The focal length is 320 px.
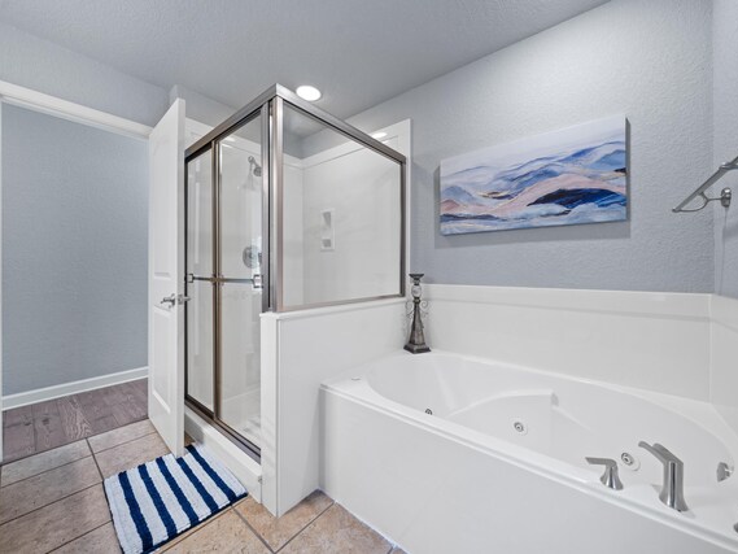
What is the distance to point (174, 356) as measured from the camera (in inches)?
70.0

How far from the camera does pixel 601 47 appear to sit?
1.53 metres

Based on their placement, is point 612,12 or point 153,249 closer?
point 612,12

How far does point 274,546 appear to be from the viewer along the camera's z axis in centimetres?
122

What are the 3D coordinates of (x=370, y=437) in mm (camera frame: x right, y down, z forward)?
(7, 666, 1315)

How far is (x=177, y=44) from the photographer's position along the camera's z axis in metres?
1.85

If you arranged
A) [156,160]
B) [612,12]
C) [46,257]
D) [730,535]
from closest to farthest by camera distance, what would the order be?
1. [730,535]
2. [612,12]
3. [156,160]
4. [46,257]

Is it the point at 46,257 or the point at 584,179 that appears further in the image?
the point at 46,257

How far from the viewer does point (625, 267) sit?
1469 millimetres

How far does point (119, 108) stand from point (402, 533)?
285 centimetres

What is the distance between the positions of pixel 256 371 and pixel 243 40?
6.10 ft

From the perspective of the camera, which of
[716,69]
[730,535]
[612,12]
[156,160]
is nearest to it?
[730,535]

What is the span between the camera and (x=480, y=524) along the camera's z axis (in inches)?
39.4

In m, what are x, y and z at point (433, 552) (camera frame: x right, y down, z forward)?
(0.23, 0.96, 1.11)

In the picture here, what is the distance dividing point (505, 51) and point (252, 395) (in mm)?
2401

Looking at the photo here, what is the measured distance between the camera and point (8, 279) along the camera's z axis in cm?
240

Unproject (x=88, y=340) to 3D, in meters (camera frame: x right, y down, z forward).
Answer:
(-2.39, 0.54, 2.74)

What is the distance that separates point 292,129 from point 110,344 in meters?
2.69

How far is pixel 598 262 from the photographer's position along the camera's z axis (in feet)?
5.04

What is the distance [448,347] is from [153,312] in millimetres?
1947

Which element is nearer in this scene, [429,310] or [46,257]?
[429,310]

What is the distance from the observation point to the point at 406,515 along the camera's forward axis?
3.91ft

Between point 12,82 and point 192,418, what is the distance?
2.10 metres
